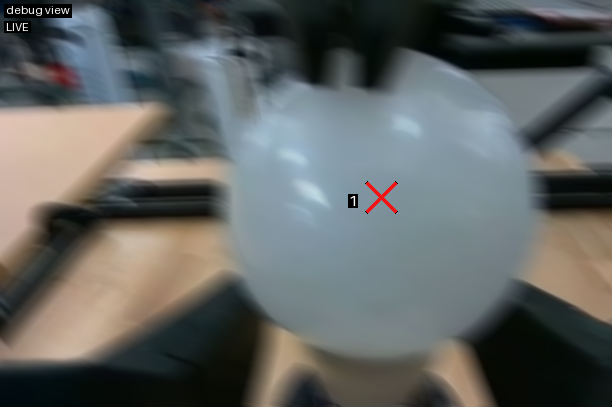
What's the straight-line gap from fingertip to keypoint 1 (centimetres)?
Around 6.2 centimeters
